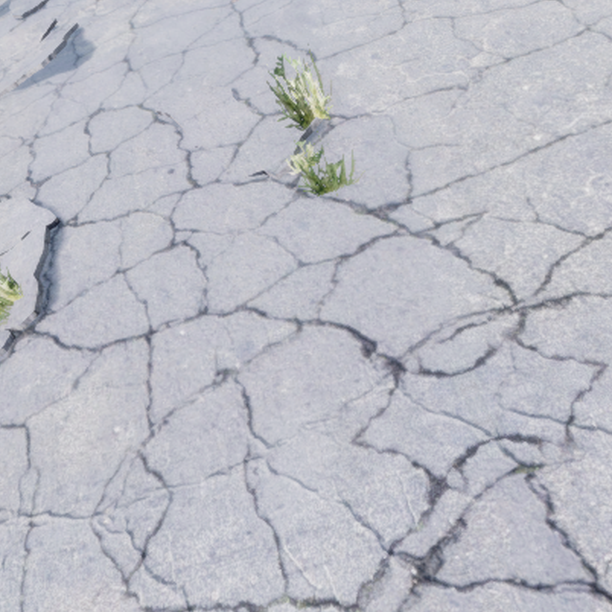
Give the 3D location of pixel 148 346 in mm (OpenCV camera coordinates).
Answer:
(-836, 209, 2612)

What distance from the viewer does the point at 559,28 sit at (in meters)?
3.10

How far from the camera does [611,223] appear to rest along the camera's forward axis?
7.46 ft

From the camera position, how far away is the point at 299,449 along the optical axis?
2.11 meters

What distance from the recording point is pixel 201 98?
363cm

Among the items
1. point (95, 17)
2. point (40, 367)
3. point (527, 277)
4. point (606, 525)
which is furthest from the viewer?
point (95, 17)

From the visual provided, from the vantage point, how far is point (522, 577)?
1679mm

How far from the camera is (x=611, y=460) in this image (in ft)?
5.85

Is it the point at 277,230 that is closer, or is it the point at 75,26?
the point at 277,230

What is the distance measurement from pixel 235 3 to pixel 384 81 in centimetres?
213

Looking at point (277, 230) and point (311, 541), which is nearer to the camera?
point (311, 541)

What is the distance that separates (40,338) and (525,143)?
2.98 m

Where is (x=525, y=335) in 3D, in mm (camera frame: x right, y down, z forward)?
(953, 124, 2103)

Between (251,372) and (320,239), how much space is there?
0.83 meters

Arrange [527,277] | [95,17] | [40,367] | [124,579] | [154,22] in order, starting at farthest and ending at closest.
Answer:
[95,17] → [154,22] → [40,367] → [527,277] → [124,579]

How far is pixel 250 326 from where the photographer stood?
2.51 m

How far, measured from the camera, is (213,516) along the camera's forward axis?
2056mm

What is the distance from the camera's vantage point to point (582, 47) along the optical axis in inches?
116

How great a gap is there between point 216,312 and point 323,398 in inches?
30.9

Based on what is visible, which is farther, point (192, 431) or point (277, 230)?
point (277, 230)

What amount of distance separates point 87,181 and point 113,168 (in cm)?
21

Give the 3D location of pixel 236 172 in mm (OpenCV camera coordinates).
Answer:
(-453, -882, 3175)

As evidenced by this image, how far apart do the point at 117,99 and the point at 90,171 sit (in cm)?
87
